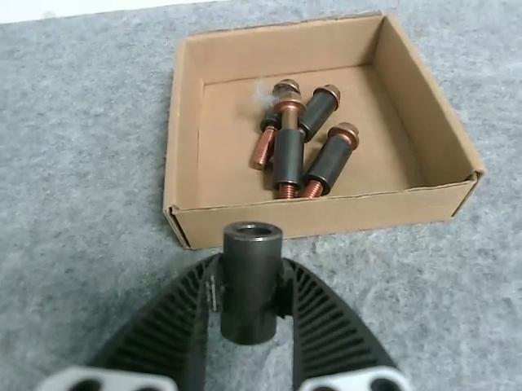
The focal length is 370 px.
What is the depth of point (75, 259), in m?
0.208
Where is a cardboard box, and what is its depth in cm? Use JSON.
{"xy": [413, 169], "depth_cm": 23.5}
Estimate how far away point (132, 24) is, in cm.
36.7
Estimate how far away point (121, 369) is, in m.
0.074
